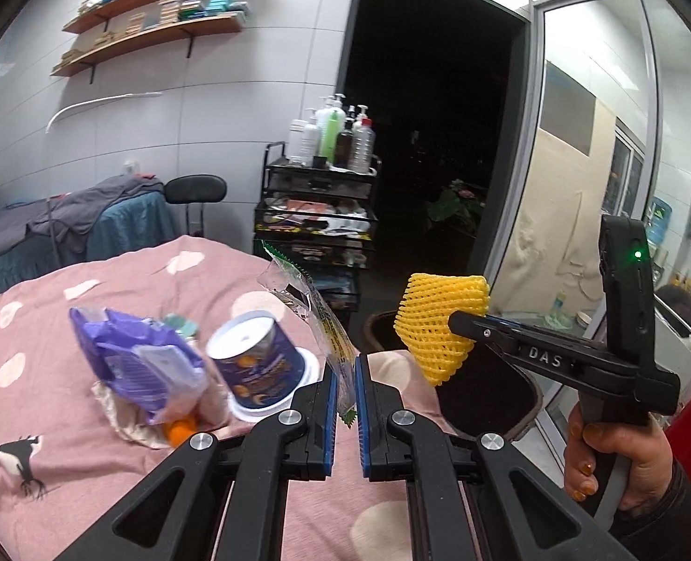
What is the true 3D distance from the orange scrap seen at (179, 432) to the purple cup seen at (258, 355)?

They're about 9.4 cm apart.

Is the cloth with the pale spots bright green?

No, the cloth with the pale spots is pink.

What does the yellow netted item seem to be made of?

Soft plastic foam

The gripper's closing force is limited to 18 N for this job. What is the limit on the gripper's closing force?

18 N

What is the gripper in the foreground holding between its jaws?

It is holding a clear, crinkled plastic wrapper with green edges.

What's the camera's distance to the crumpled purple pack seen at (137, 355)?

Close to 15.2 cm.

